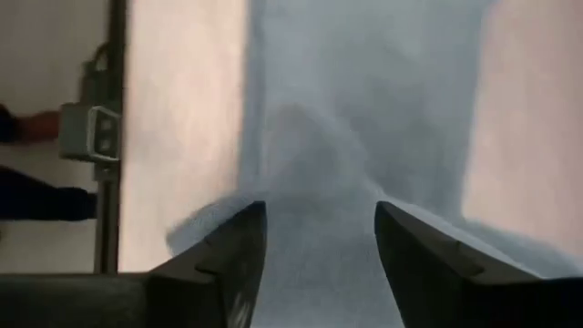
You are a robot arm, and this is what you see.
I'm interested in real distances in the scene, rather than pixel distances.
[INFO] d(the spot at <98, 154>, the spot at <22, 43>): 128.3 cm
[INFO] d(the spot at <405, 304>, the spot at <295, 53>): 26.9 cm
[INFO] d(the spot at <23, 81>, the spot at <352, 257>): 138.3 cm
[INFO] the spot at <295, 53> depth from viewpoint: 30.2 cm
